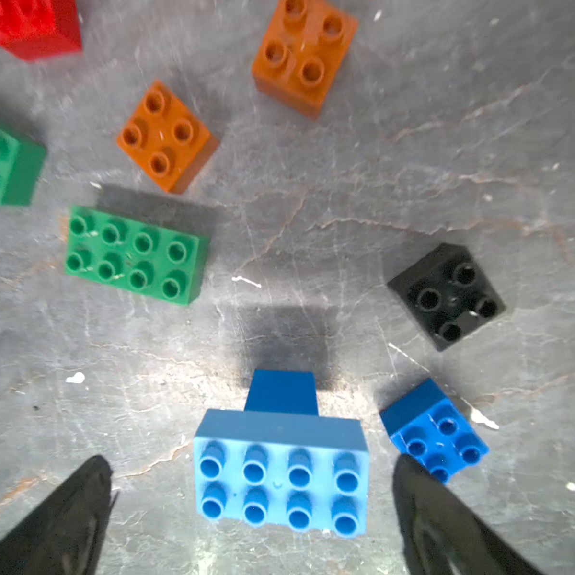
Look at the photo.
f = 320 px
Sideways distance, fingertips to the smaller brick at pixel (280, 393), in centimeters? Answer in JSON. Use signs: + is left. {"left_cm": -1.2}
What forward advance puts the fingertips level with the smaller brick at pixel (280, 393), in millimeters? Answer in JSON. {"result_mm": 52}
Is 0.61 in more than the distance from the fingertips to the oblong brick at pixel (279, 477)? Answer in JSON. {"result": false}
